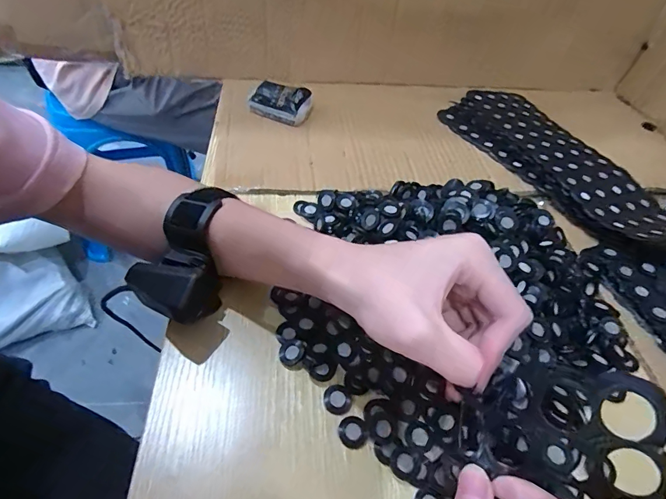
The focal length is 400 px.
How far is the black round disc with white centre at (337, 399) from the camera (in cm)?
26.8
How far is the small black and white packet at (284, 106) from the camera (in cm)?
47.4
